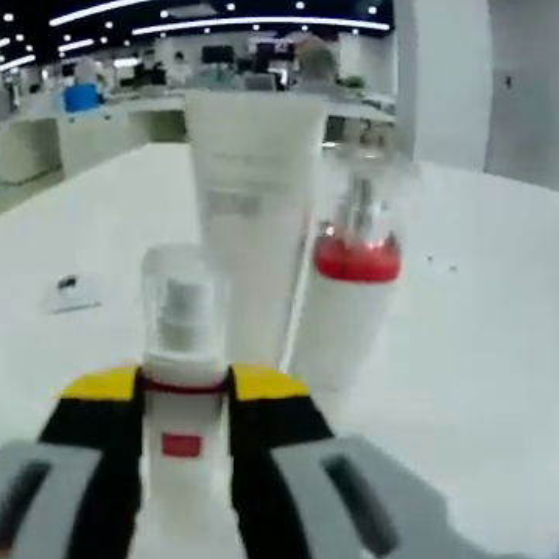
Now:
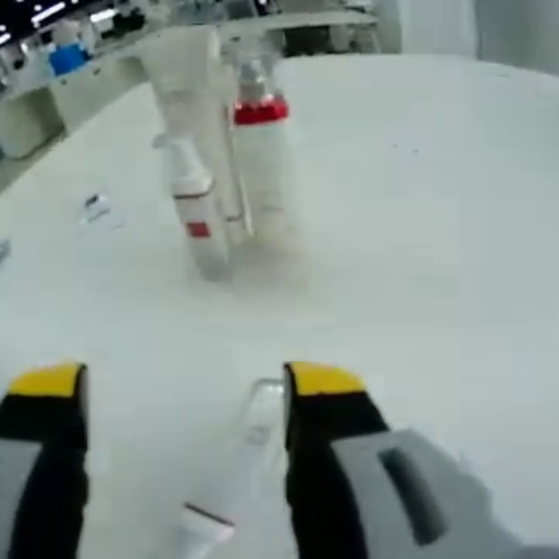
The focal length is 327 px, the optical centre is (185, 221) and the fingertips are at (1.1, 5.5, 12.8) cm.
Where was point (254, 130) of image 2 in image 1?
[350, 288]
